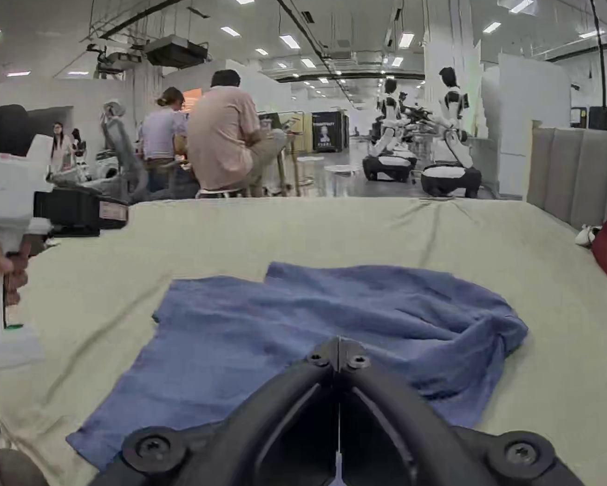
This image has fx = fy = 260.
Find which of the point at (448, 54) and the point at (478, 124) lies farther from the camera.
Answer:
the point at (448, 54)
Say which is nearer to the lens: the point at (430, 83) or the point at (213, 351).
Answer:
the point at (213, 351)
Need depth of the point at (469, 307) from the camera. Measure in metres. Round it.
Answer:
roughly 0.4 m
What depth does the camera see the point at (252, 123) at? Measure in metres. Round it.
Answer:
roughly 1.5 m
What's the z-distance of the point at (502, 113) from the camera? Measure in metres. Round it.
Answer:
roughly 2.1 m
How far is the point at (469, 307) located from the point at (448, 54)? Measure in metres. Round it.
Answer:
roughly 6.1 m
